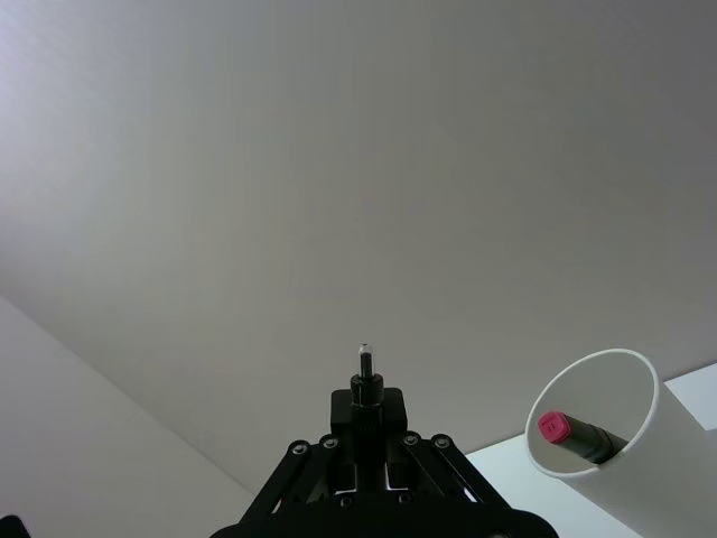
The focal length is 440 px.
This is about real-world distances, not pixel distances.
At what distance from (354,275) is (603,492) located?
0.275 meters

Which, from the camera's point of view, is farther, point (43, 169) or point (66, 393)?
point (66, 393)

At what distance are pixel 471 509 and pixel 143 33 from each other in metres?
0.416

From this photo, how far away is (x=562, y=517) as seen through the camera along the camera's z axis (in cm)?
36.2

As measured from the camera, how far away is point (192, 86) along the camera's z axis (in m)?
0.379

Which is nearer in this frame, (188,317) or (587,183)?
(587,183)

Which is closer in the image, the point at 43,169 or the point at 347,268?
the point at 347,268

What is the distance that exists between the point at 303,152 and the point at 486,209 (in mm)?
162

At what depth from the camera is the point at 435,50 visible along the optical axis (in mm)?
298

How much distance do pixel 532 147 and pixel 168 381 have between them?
2.118 feet

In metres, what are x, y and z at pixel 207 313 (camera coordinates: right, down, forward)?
(-0.188, 0.056, 0.558)

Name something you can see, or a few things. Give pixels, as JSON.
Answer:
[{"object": "cup", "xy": [612, 432]}]

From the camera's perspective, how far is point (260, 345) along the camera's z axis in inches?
22.17

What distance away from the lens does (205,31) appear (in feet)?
1.132

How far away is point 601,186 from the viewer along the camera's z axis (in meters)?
0.314

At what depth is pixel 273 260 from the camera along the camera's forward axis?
470 mm

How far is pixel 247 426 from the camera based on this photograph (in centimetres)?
71.4

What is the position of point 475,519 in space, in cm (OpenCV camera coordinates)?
(2.8, 5.9, 10.3)
